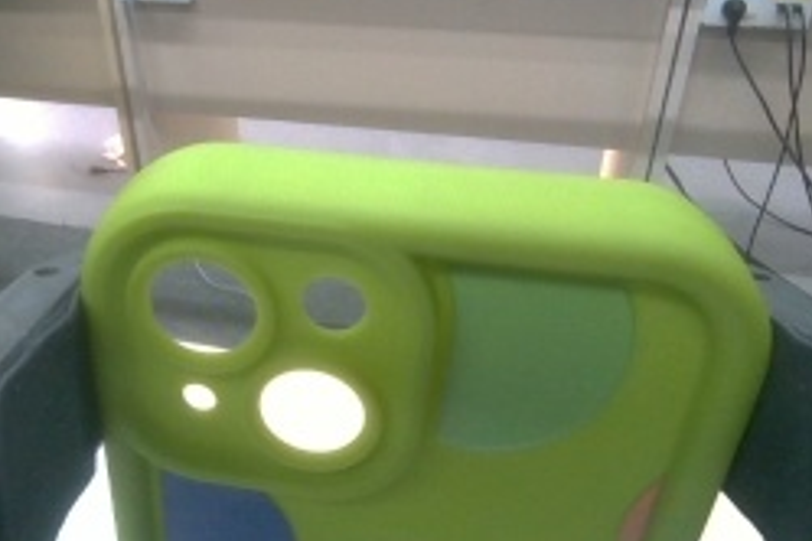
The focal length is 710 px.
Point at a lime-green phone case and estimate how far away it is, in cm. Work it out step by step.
Location: (432, 356)
Edges: (99, 387), (754, 387)
Apparent size = 754 - 99 = 655 px
Actual size ≈ 7.6 cm
Depth = focal length * actual size / apparent size = 710 * 7.6 / 655 = 8.2 cm
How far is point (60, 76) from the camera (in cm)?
170.4
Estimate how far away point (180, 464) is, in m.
0.089
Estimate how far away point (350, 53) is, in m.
1.517
